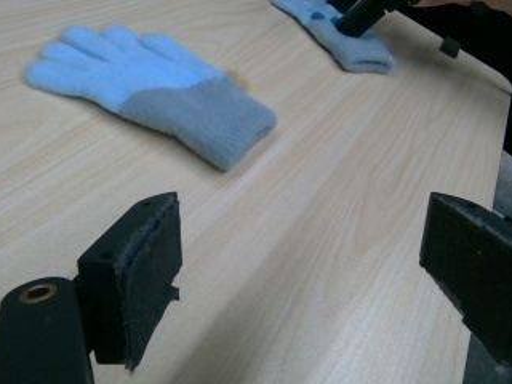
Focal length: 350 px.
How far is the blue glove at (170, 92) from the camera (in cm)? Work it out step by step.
Actual span: about 13.5 cm
Edge pixels: (56, 42), (265, 135)
Span in the image = sqrt((265 - 56)^2 + (135 - 42)^2) = 229 px
Depth = focal length * actual span / span in the image = 350 * 13.5 / 229 = 20.6 cm
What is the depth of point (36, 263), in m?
0.133
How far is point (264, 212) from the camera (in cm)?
18.1
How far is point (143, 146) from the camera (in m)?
0.182
